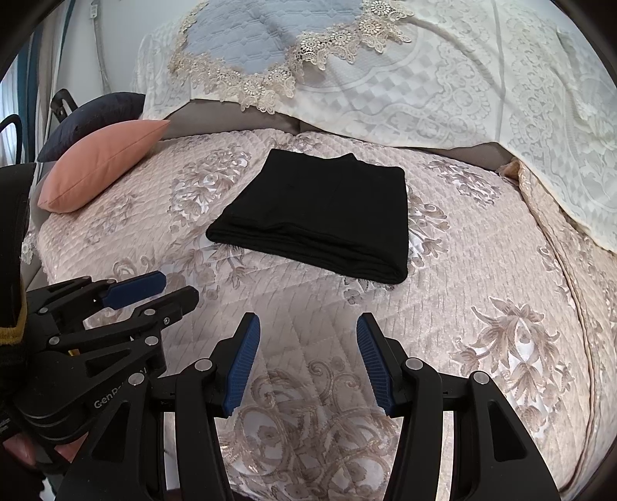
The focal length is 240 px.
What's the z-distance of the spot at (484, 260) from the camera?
Around 21.7 cm.
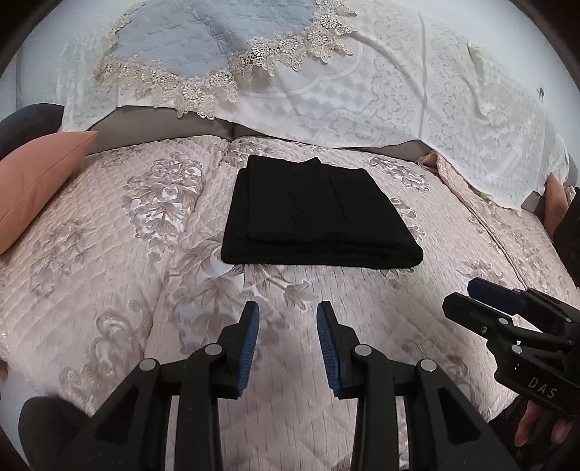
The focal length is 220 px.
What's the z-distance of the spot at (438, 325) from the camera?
Around 18.3 cm.
